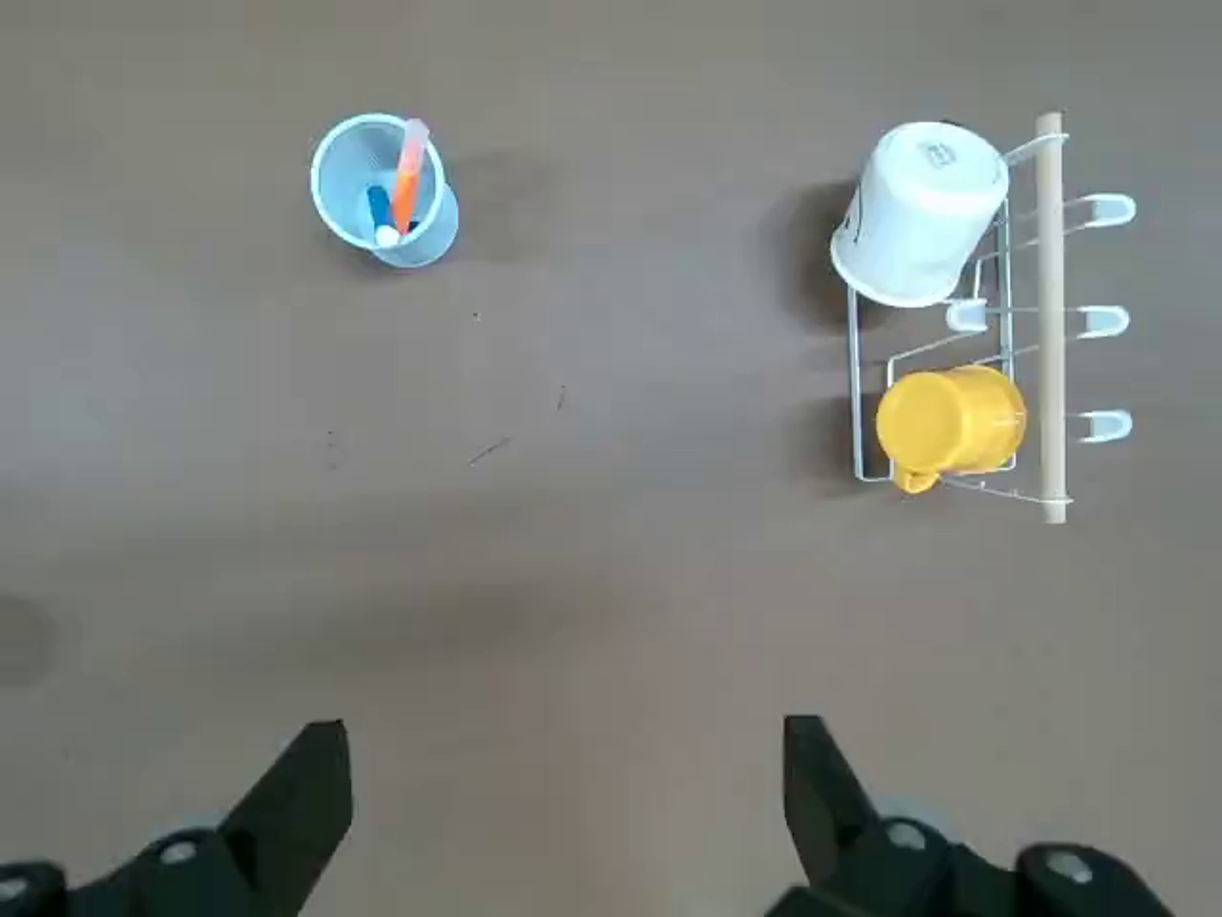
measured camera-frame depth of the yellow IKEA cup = 18 in
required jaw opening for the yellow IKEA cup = 4 in
